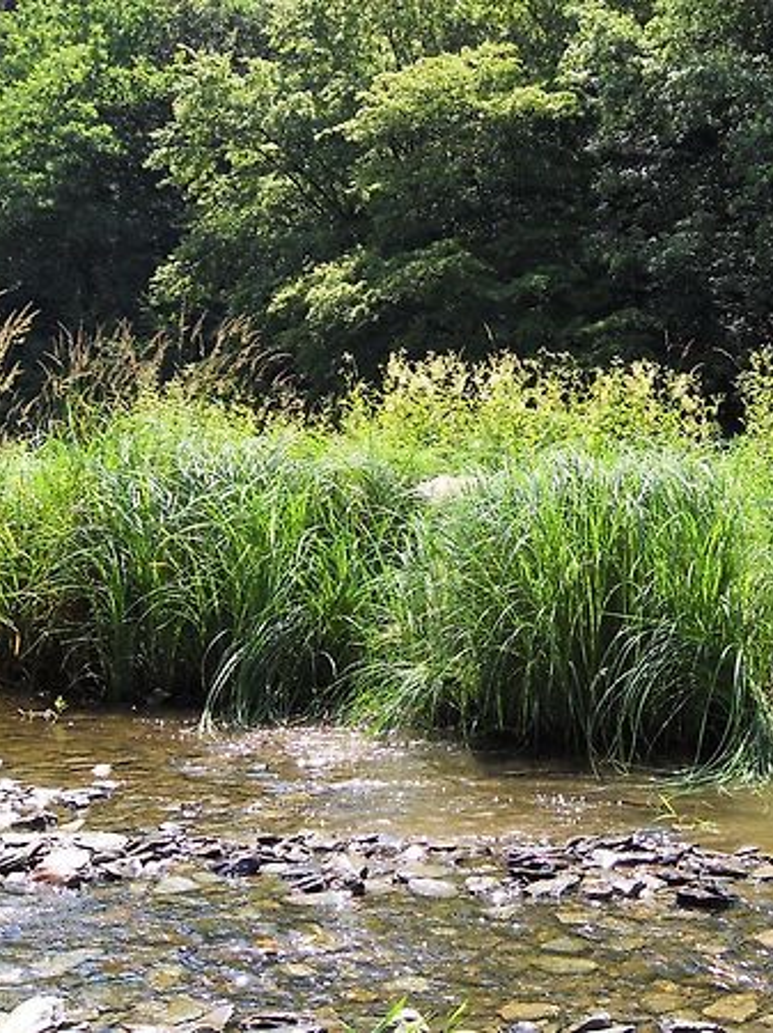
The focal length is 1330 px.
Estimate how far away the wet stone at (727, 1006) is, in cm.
270.7
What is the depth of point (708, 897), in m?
3.316
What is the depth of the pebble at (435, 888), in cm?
346.9
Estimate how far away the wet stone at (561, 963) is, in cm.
294.5
